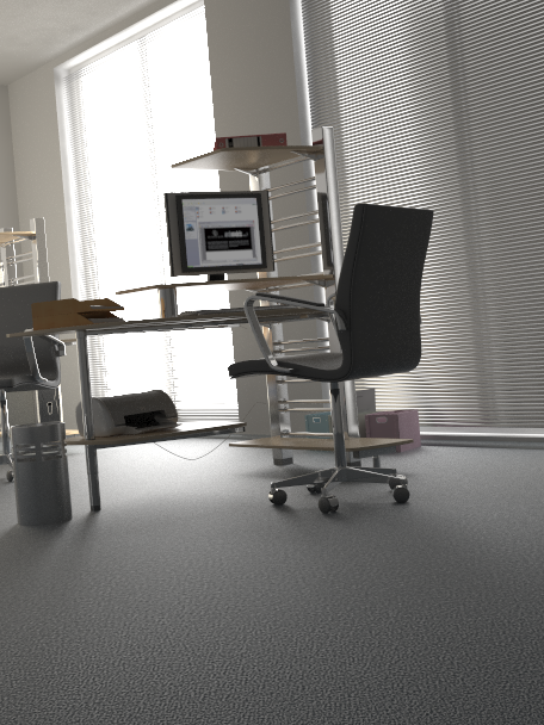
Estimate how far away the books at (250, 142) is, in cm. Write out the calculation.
Edges: (214, 143), (286, 139)
Actual size: about 33.4 cm
Size in pixels = sqrt((286 - 214)^2 + (143 - 139)^2) = 72 px
Focal length: about 1060 px
Depth = focal length * actual size / size in pixels = 1060 * 33.4 / 72 = 491.7 cm
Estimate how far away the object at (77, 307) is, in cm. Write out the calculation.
Edges: (32, 308), (123, 308)
Actual size: about 37.7 cm
Size in pixels = 123 - 32 = 91 px
Depth = focal length * actual size / size in pixels = 1060 * 37.7 / 91 = 439.1 cm
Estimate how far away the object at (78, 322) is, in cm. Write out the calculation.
Edges: (33, 327), (118, 317)
Actual size: about 35.5 cm
Size in pixels = sqrt((118 - 33)^2 + (327 - 317)^2) = 86 px
Depth = focal length * actual size / size in pixels = 1060 * 35.5 / 86 = 437.6 cm
